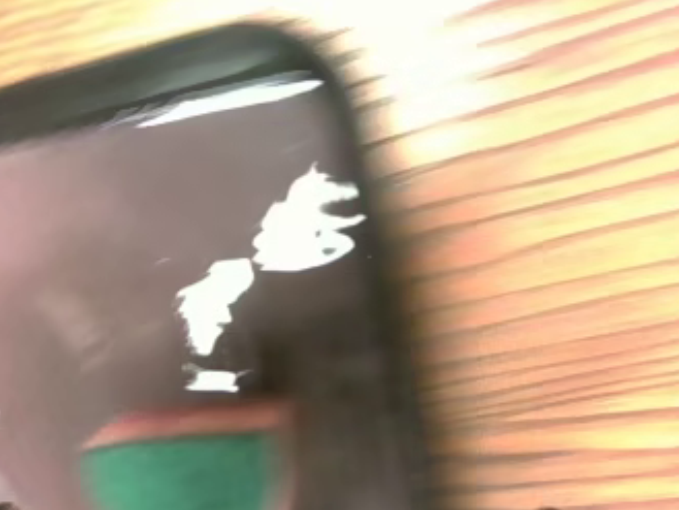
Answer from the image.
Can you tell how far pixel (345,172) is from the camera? Around 19.3 cm.
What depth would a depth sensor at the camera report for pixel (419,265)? Close to 19.7 cm.
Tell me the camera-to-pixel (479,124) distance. Maybe 19.2 cm.
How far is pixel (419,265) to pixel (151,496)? Best guess: 11.2 cm.
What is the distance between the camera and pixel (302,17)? Somewhere near 19.0 cm.
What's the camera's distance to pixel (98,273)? 19.7 cm or so.
